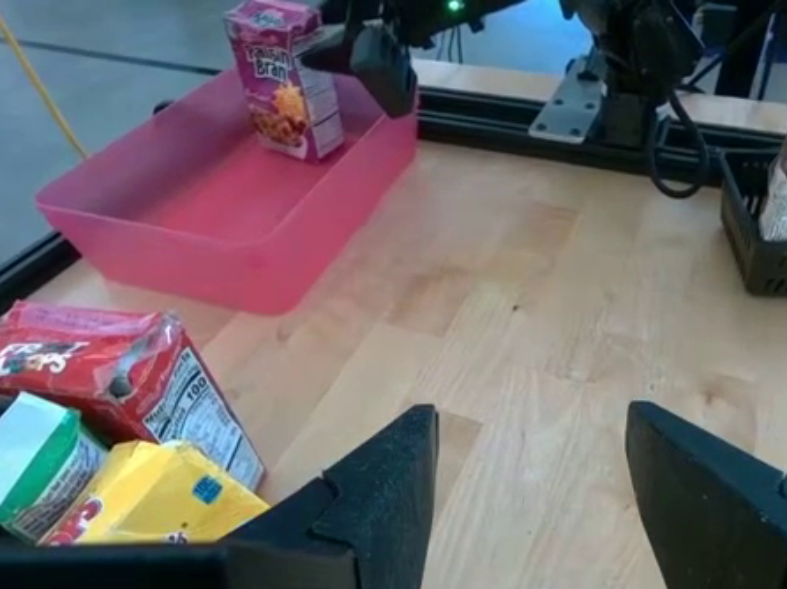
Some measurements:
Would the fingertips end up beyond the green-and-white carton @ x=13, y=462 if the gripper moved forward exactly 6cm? Yes
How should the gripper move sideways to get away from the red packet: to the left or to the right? right
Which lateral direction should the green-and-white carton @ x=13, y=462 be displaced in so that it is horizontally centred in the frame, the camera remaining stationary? right
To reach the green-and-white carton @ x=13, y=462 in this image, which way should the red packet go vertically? down
